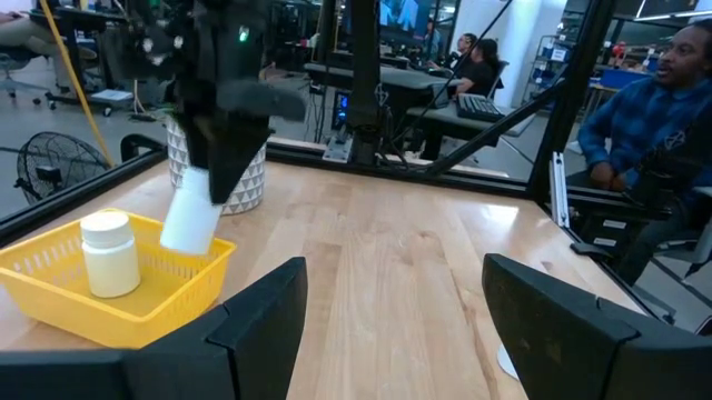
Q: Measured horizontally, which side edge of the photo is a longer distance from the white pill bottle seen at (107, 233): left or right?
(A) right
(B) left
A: A
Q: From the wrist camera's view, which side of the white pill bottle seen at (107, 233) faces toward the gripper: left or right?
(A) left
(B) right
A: B
